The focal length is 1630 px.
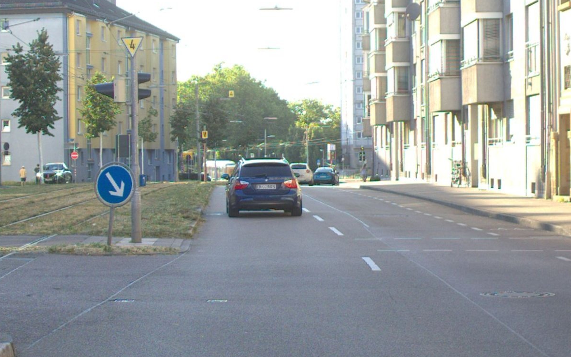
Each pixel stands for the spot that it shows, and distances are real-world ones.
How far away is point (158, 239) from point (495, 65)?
89.7ft

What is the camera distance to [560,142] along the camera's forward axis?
153 feet

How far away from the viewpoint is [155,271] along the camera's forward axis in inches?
807

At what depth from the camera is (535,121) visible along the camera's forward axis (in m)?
50.4

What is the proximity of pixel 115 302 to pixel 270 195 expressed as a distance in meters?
22.2

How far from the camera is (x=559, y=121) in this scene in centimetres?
4644

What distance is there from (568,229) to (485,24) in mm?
24186

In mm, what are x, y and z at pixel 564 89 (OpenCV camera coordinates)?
(7783, -2456, 45636)

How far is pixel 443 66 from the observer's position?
242 feet

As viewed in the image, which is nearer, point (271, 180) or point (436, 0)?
point (271, 180)

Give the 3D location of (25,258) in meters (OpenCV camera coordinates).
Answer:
(-3.63, 1.10, 22.74)

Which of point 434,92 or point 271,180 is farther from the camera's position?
point 434,92

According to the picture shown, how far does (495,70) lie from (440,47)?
2091 centimetres

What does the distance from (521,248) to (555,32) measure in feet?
68.4

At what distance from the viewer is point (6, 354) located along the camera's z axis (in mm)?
11184

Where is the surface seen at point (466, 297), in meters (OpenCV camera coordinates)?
(1.89, 1.23, 17.08)

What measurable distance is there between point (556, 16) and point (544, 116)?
12.9ft

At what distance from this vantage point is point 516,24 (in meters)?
53.7

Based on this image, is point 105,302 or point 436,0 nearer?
point 105,302

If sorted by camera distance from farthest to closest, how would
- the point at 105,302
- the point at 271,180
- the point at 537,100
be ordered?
1. the point at 537,100
2. the point at 271,180
3. the point at 105,302

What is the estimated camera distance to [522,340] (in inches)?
522

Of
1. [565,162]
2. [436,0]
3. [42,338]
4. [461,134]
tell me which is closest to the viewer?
[42,338]

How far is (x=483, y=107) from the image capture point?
6148 cm
